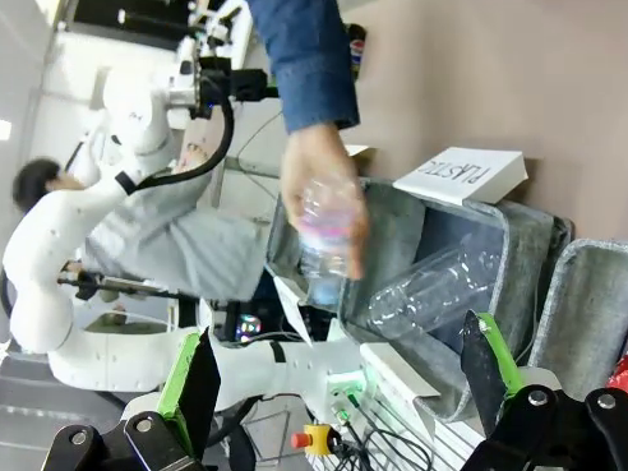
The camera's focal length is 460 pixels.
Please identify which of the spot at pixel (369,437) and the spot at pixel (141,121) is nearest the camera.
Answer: spot at pixel (141,121)
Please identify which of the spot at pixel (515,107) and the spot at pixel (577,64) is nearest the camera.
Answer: spot at pixel (577,64)
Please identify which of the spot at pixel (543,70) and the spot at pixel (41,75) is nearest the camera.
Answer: spot at pixel (543,70)
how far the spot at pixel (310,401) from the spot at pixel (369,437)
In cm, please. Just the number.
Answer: 14.8
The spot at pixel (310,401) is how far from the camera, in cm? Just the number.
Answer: 96.0
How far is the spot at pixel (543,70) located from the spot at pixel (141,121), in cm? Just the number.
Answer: 63.9
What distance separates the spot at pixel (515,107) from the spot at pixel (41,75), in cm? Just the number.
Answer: 546.0
